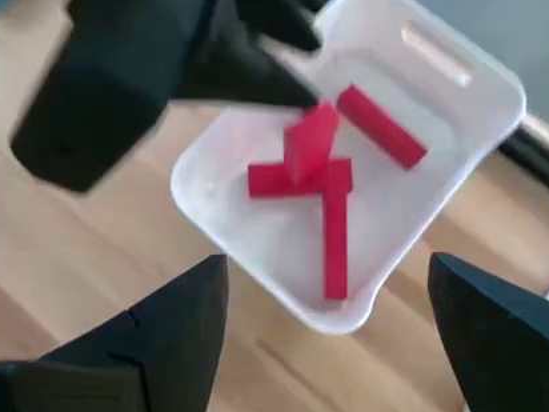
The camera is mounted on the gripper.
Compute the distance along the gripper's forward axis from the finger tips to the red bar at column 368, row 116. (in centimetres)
23.0 cm
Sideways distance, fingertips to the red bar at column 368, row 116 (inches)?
1.8 in right
